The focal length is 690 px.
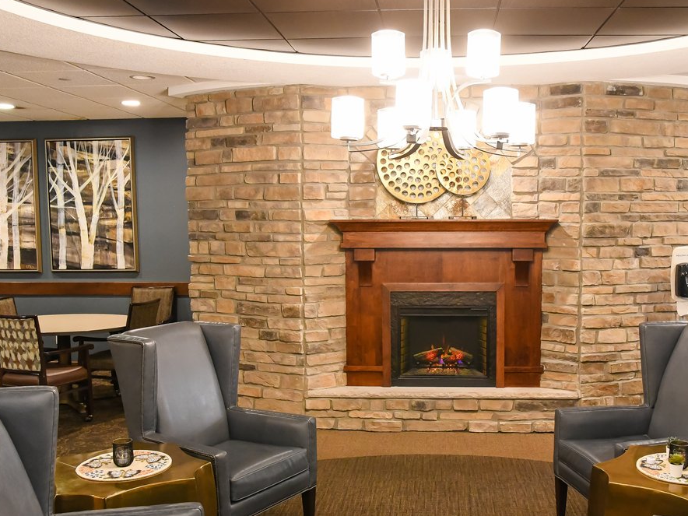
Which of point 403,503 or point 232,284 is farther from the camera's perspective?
point 232,284

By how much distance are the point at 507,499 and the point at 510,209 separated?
2.12 metres

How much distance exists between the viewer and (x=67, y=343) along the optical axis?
577 cm

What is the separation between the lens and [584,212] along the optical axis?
15.5ft

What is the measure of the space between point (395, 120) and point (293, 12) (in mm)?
1267

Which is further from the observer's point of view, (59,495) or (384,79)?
(384,79)

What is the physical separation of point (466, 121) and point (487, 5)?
2.99ft

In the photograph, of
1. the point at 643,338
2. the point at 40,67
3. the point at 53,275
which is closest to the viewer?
the point at 643,338

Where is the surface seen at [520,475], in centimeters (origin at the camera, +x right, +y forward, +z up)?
(104, 396, -128)

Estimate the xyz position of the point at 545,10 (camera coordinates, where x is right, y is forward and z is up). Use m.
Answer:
(1.02, 3.48, 1.26)

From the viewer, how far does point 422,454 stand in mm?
4381

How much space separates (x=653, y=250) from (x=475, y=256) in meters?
1.28

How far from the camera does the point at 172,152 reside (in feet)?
22.7

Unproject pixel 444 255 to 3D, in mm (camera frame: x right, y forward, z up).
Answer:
(723, 4936, 16)

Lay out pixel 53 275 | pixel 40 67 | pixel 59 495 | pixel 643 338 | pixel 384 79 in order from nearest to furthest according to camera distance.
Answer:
1. pixel 59 495
2. pixel 384 79
3. pixel 643 338
4. pixel 40 67
5. pixel 53 275

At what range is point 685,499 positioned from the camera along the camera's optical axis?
226cm

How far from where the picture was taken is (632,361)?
15.7ft

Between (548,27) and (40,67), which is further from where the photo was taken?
(40,67)

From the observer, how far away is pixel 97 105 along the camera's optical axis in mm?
6139

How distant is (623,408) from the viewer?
3.35 m

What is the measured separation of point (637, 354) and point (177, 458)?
3.43 meters

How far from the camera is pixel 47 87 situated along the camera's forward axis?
535 centimetres

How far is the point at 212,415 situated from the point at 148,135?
4.20 metres
